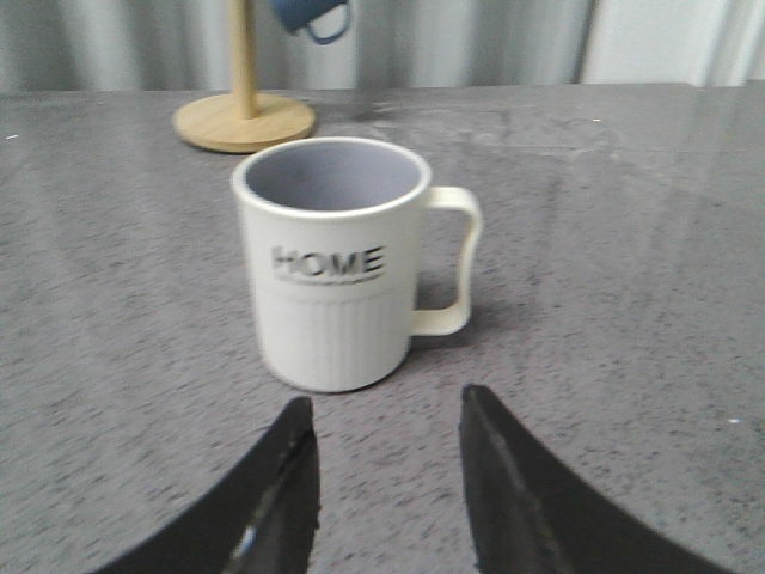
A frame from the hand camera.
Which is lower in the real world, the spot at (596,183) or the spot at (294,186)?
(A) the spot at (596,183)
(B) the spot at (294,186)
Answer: A
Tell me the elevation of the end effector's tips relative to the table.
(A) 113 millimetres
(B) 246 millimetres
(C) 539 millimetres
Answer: A
